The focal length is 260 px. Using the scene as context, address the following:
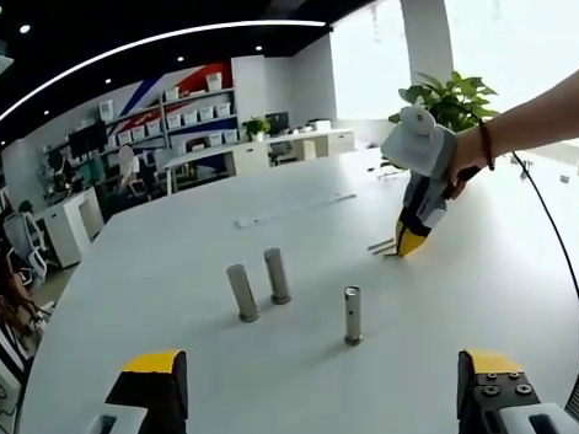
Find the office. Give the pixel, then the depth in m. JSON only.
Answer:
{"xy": [154, 150], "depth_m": 4.511}

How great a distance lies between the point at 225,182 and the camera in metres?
1.035

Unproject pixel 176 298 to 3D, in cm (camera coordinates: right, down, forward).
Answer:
(-16.4, 11.1, 33.4)

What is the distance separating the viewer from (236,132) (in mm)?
5018

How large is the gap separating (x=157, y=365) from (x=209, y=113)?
5.419 meters

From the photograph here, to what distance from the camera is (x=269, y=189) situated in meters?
0.804

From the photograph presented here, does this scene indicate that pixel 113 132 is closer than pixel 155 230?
No

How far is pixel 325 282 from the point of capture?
324 millimetres

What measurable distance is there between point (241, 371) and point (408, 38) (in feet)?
11.130

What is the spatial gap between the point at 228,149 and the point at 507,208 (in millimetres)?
2930

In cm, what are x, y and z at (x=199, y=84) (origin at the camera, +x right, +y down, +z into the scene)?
(-193.9, -281.9, 476.6)

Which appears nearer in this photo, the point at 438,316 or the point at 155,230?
the point at 438,316

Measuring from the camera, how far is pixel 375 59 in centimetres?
309.3

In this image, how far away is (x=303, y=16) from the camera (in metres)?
3.597

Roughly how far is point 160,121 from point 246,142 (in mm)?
2281

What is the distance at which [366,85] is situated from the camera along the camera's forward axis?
3.438 m

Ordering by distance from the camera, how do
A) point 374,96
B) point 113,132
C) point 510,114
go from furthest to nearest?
point 113,132
point 374,96
point 510,114

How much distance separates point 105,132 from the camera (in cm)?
300.9
